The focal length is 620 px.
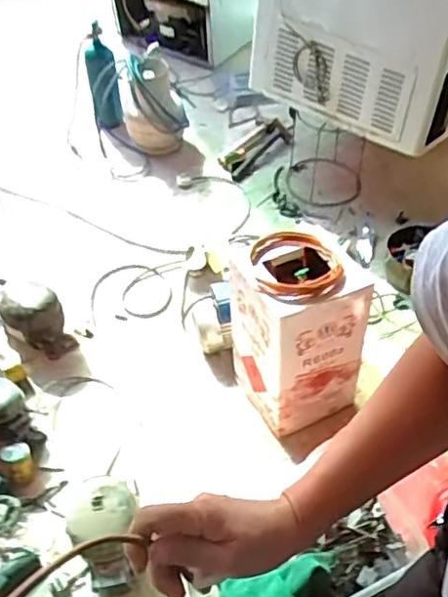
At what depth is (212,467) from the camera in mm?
1625

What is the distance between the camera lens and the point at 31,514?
146.6 centimetres

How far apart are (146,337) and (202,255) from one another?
12.89 inches

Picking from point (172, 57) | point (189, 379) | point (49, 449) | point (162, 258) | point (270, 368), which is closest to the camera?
point (270, 368)

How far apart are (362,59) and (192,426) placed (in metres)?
1.22

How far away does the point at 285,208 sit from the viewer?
227.4 centimetres

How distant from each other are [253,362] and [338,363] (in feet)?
0.69

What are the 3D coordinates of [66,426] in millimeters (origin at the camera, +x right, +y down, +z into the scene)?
(-403, 336, 1642)

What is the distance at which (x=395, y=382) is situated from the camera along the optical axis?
48.0 centimetres

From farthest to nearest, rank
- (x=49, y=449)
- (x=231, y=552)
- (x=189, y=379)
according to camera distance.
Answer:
(x=189, y=379)
(x=49, y=449)
(x=231, y=552)

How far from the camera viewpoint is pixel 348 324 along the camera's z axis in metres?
1.42

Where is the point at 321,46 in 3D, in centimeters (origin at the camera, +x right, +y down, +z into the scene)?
(30.0, -72.5, 198.8)

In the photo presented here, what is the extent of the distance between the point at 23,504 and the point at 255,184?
1392 mm

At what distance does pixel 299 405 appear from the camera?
153.2 centimetres

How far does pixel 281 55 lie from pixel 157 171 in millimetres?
618

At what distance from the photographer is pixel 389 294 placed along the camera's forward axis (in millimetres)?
1914

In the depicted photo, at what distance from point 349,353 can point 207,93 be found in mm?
1566

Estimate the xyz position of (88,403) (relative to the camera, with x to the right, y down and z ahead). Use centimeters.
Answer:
(-36.2, 28.8, 171.8)

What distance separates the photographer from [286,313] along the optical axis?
1341mm

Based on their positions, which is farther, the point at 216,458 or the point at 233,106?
the point at 233,106

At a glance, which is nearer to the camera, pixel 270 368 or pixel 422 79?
pixel 270 368

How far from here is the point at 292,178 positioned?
238.3 cm

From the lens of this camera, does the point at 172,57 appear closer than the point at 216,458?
No
